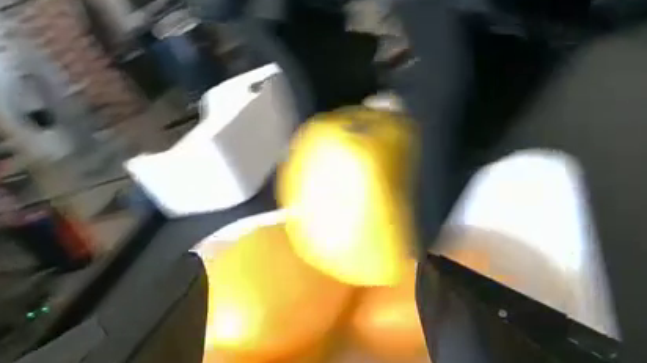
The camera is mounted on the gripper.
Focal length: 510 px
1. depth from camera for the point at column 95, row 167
4.0m.
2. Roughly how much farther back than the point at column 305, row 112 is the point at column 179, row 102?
4.0m.
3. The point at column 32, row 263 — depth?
2.8m.
